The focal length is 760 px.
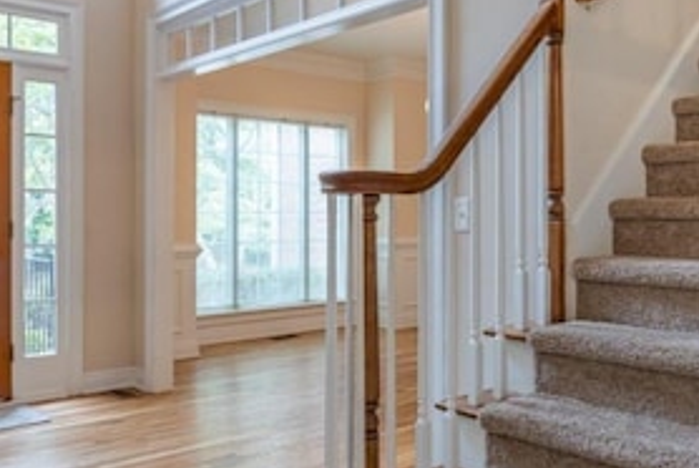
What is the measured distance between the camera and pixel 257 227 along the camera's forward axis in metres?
7.04

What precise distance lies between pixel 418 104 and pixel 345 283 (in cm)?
574

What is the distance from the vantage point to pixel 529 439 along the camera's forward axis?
2.00 m

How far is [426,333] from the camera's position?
2.14 m

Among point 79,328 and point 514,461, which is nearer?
point 514,461

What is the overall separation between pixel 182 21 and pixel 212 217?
2.40 m

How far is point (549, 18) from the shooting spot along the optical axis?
241 cm

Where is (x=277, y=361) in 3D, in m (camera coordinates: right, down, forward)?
(-0.56, 0.99, 5.87)

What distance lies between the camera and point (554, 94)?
245 centimetres

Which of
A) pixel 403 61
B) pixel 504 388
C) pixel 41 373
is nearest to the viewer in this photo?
pixel 504 388

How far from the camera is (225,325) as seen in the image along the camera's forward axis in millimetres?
6700

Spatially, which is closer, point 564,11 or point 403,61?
point 564,11

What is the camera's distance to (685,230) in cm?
246

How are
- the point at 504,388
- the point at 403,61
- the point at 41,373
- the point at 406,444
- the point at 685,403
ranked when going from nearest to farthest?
1. the point at 685,403
2. the point at 504,388
3. the point at 406,444
4. the point at 41,373
5. the point at 403,61

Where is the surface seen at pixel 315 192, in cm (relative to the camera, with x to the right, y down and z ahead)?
(-33, -40, 735)

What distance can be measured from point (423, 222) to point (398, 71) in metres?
5.47

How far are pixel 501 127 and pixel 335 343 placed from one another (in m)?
0.87

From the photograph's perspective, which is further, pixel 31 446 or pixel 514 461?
pixel 31 446

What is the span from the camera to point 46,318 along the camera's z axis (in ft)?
15.3

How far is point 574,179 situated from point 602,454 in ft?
3.32

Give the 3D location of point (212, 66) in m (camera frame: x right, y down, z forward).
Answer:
(-0.81, -0.99, 4.52)

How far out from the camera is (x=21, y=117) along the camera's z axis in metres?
4.54

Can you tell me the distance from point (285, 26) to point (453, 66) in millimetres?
1323
